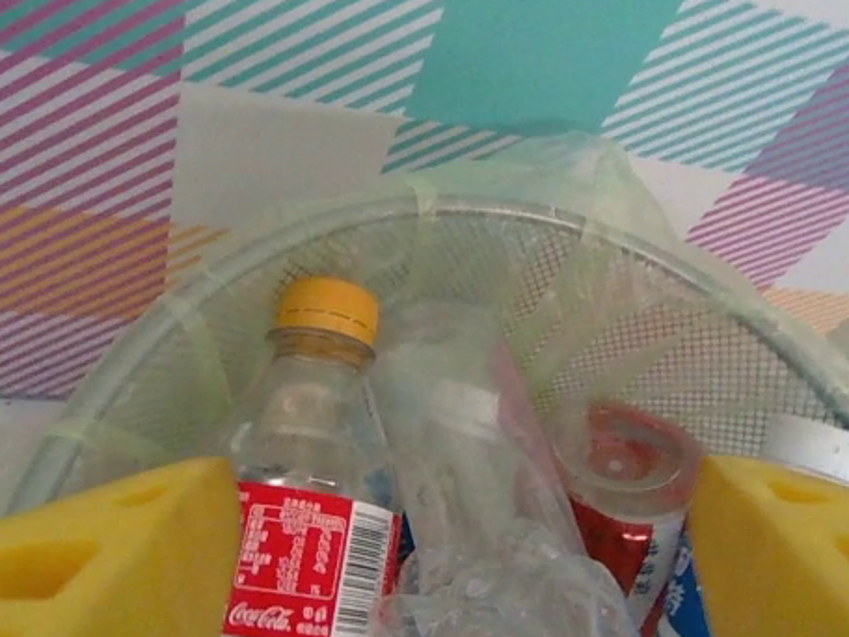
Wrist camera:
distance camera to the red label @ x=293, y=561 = 16 cm
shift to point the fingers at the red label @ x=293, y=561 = left by 4 cm, down by 7 cm
